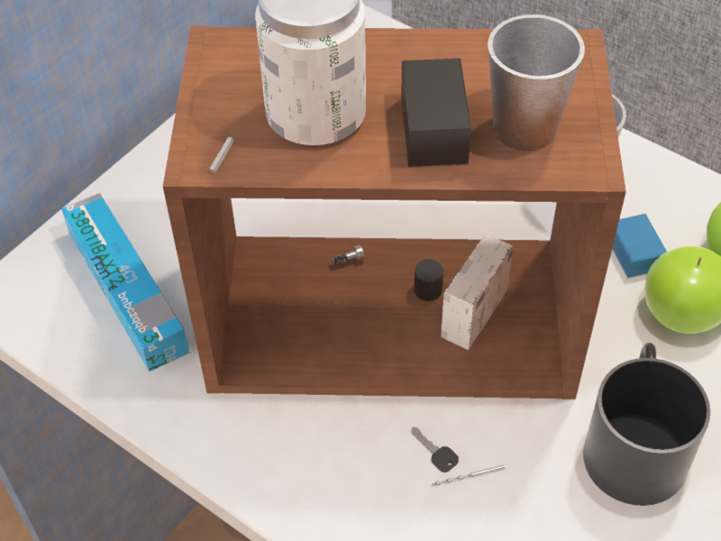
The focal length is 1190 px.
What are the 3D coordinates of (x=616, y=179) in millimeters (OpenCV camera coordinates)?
(186, -66, 865)

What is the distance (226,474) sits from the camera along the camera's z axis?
1.036m

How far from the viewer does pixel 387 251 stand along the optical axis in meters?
1.173

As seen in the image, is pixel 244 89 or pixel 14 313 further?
pixel 14 313

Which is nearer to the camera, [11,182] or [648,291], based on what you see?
[648,291]

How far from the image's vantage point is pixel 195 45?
96.1cm

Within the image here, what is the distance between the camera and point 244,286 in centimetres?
114.8

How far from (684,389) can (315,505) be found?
0.327 m

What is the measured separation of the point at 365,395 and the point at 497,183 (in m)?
0.297

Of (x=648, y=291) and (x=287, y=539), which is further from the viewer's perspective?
(x=648, y=291)

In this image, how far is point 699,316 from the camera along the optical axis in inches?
42.27

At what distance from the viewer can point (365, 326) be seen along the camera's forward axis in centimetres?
111.7

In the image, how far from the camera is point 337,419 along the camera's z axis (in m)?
1.069

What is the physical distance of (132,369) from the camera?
1105mm

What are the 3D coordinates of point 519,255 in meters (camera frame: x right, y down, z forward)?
(0.156, -0.015, 1.167)

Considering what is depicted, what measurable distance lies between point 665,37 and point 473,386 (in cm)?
54.1

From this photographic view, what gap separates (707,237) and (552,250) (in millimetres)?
150
